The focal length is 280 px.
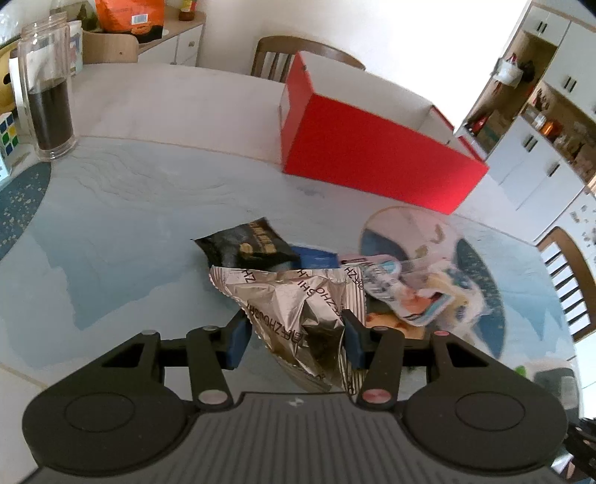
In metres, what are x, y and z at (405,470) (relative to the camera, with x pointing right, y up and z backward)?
(0.020, -0.040, -0.035)

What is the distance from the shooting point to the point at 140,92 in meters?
0.36

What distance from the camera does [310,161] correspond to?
0.31 m

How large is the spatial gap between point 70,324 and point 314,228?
0.24 metres

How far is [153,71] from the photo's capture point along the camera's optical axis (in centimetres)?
42.7

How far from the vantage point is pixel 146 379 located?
2.39 inches

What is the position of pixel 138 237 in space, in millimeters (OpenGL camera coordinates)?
(-137, 10, -217)

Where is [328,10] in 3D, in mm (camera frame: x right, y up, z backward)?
(134, 944, -801)

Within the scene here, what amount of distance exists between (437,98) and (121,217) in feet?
4.59

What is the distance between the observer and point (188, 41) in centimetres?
72.6

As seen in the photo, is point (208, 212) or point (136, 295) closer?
point (136, 295)

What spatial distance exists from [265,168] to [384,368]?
0.29m

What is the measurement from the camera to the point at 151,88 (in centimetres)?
38.1

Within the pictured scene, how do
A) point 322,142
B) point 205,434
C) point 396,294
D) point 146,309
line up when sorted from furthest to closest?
point 322,142
point 396,294
point 146,309
point 205,434

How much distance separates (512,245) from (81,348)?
2.187 ft

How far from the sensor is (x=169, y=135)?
1.023 ft

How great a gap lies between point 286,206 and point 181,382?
20.0cm

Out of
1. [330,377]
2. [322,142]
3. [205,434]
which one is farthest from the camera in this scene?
[322,142]

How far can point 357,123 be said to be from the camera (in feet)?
0.89

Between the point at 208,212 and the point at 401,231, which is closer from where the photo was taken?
the point at 208,212

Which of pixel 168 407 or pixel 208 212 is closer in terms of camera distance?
pixel 168 407

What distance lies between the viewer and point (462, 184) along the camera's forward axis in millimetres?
344

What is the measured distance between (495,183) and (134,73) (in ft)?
3.04
